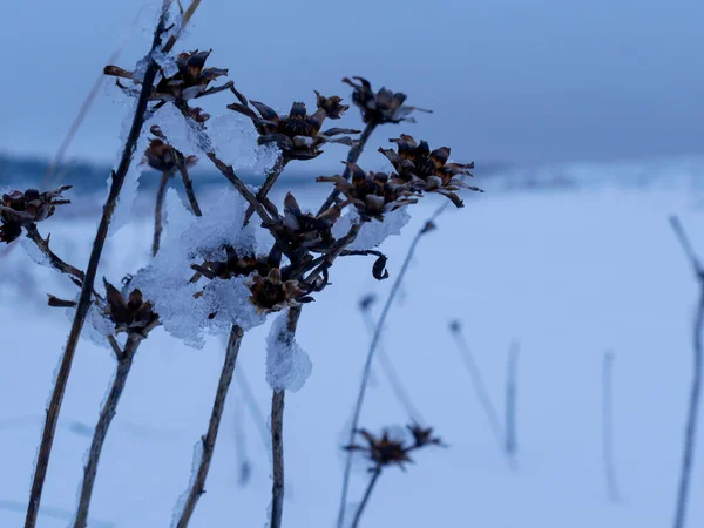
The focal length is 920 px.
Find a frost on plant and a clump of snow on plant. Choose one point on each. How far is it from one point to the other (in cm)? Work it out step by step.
Frost on plant: at (285, 358), depth ≈ 29.7 cm
Clump of snow on plant: at (196, 249), depth ≈ 29.2 cm
Difference across the image ≈ 4.5 cm
Depth difference = 29.7 - 29.2 = 0.5 cm
Distance = √(difference across the image² + depth difference²) = √(4.5² + 0.5²) = 4.5 cm
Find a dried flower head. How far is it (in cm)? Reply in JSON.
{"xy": [295, 127], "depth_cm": 28.0}
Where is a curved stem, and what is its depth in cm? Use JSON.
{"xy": [350, 160], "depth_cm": 30.1}
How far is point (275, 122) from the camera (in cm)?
28.0
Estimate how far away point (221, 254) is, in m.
0.286
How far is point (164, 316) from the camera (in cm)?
29.3
